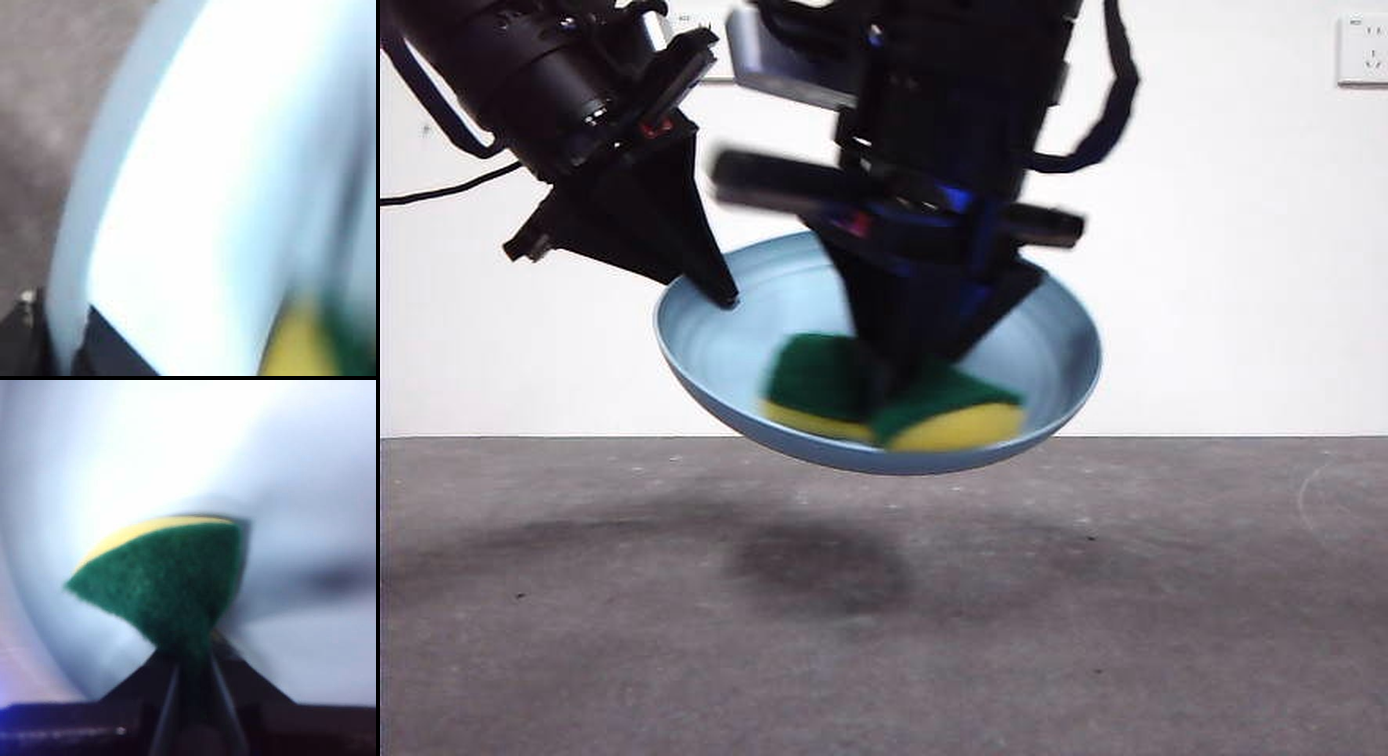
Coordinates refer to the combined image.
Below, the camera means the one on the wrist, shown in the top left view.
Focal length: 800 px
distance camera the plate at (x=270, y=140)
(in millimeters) approx. 173 millimeters
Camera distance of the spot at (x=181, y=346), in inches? approx. 6.3 inches
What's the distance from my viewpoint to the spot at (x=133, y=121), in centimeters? approx. 10.9 centimeters
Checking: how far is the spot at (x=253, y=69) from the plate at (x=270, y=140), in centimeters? approx. 1.8 centimeters
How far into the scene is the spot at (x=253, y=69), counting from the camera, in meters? approx. 0.162 meters
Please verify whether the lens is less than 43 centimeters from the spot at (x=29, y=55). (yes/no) yes
